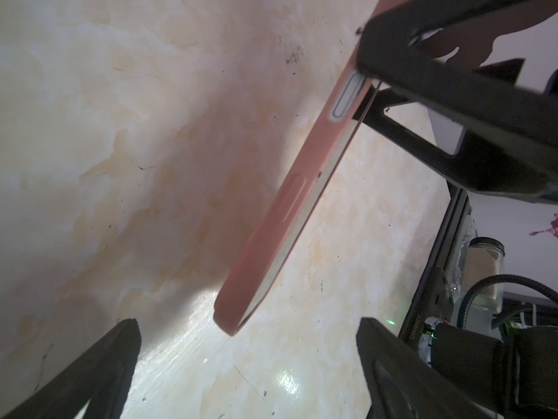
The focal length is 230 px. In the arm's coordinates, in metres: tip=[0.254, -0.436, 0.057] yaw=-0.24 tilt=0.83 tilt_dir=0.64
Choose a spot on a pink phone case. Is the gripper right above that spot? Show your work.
Pink phone case: pixel (321, 150)
Where the gripper would land: (199, 307)
Error right in the image ≈ 0.014 m
Error up in the image ≈ 0.066 m
Image right, in the arm's axes = (cos(yaw), sin(yaw)) = (cos(-0.24), sin(-0.24)) = (0.971, -0.238)
Image up, in the arm's axes = (-sin(yaw), cos(yaw)) = (0.238, 0.971)
Move = error right × image right + error up × image up = 0.014 × (0.971, -0.238) + 0.066 × (0.238, 0.971) = (0.029, 0.061) m
Goal = tip + move = (0.254, -0.436) + (0.029, 0.061) = (0.283, -0.375) m
Length of the move = √(0.029² + 0.061²) = 0.068 m
Lined up (within 0.02 m)? 0.068 ≥ 0.02, so no
